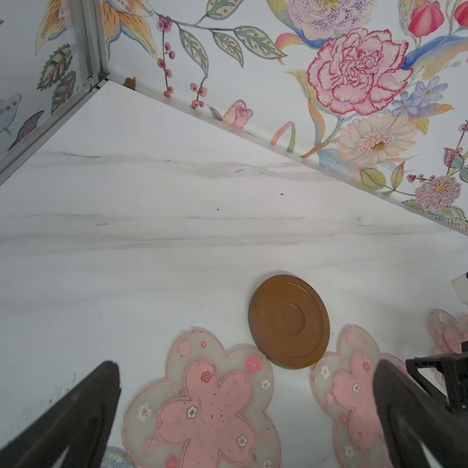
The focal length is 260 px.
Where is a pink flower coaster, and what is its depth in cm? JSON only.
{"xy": [197, 420], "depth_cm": 25.8}
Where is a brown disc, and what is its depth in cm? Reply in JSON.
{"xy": [288, 317], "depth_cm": 33.7}
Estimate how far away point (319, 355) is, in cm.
32.3
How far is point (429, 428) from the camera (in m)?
0.069
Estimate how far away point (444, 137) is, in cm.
48.4
